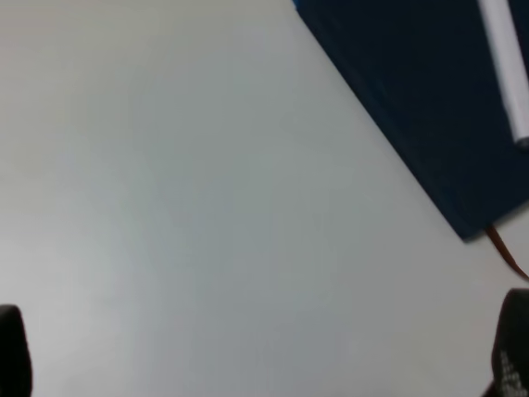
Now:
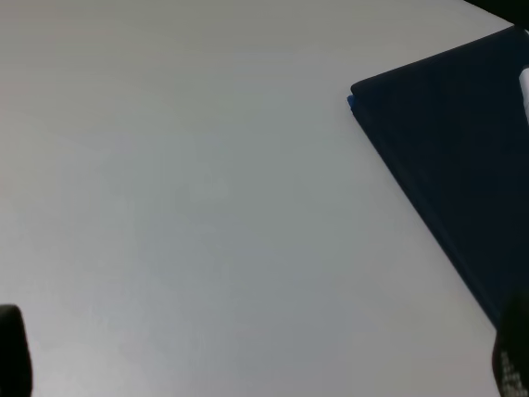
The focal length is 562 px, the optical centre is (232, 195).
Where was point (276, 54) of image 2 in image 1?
out of view
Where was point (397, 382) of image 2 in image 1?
[366, 299]
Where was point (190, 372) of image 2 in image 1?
[167, 317]
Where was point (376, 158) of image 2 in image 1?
[329, 68]
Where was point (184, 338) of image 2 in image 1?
[157, 285]
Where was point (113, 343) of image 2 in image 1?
[86, 300]
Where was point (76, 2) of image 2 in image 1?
out of view
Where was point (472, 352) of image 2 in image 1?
[434, 261]
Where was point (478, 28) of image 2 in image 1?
out of view
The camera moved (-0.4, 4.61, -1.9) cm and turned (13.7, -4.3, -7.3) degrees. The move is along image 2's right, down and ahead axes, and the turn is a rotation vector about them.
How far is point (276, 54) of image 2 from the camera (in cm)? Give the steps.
In image 1: out of view, so can't triangulate
Depth ≈ 48.9 cm
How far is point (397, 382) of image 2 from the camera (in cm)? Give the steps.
In image 1: (366, 299)
Lens distortion: small
Without the rotation = (366, 299) rotated by (-13.7, 4.3, 7.3) degrees = (400, 473)
Shift in y = 473 − 382 = 91 px
Pixels from centre = 473 − 195 = 278 px
Depth = (focal length × move down − pixels from centre × move ahead) ÷ shift = (562 × 4.61 − 278 × (-1.9)) ÷ 91 = (2590.82 − (-528.2)) ÷ 91 = 3119.02 ÷ 91 = 34.3 cm
